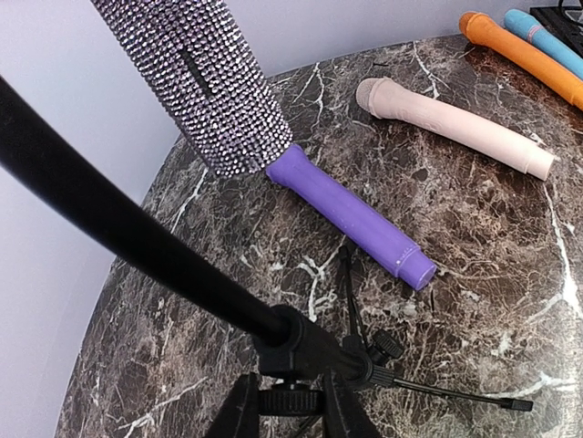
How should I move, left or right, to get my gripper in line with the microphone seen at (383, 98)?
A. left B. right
B
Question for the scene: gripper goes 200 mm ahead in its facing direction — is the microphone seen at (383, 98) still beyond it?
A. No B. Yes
B
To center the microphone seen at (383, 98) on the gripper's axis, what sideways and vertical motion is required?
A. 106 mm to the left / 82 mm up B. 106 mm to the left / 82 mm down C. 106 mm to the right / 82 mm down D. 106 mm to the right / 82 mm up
D
